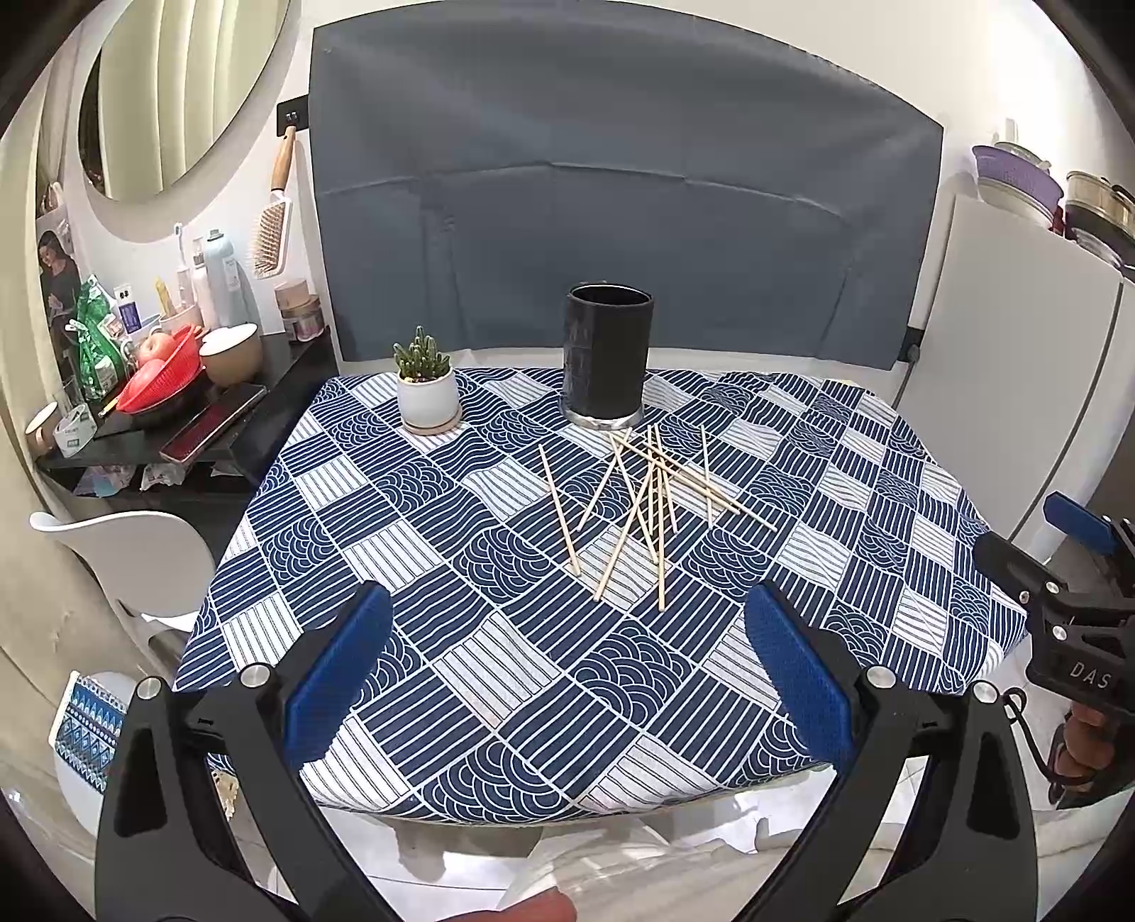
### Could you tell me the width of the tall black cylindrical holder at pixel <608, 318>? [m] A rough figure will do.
0.10 m

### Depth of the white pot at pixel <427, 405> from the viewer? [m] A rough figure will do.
0.51 m

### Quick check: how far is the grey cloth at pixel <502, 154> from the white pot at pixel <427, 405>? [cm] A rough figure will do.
39 cm

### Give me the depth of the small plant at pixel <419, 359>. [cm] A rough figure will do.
49 cm

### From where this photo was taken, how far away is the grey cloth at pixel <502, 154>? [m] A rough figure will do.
0.53 m

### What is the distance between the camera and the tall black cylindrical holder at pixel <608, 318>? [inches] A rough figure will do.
19 in

